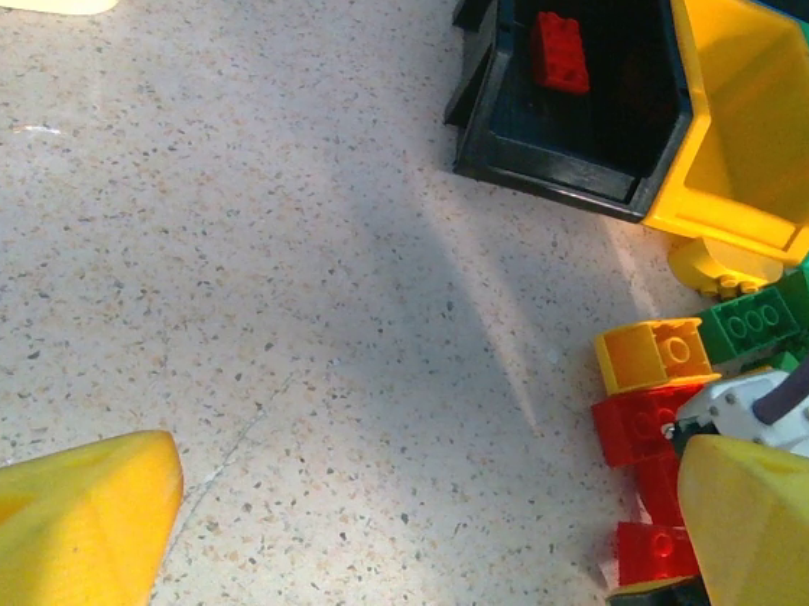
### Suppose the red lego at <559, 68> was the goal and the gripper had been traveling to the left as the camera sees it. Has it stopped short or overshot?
overshot

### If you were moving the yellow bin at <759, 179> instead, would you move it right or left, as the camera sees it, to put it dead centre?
left

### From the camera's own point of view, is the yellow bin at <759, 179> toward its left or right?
right

